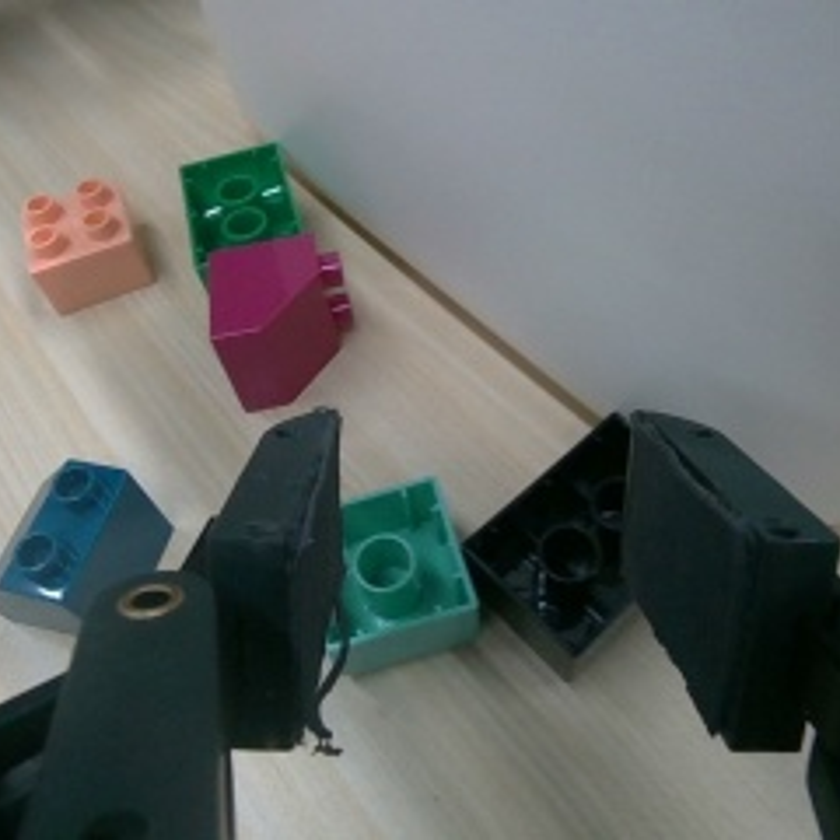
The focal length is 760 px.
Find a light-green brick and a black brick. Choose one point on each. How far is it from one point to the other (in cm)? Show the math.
Light-green brick: at (400, 575), depth ≈ 16.7 cm
Black brick: at (554, 561), depth ≈ 15.7 cm
Difference across the image ≈ 3.2 cm
Depth difference = 16.7 − 15.7 = 1.0 cm
Total distance = √(difference across the image² + depth difference²) = √(3.2² + 1.0²) = 3.4 cm
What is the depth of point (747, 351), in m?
0.128
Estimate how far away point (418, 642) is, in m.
0.157
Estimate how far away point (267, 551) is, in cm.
7.1
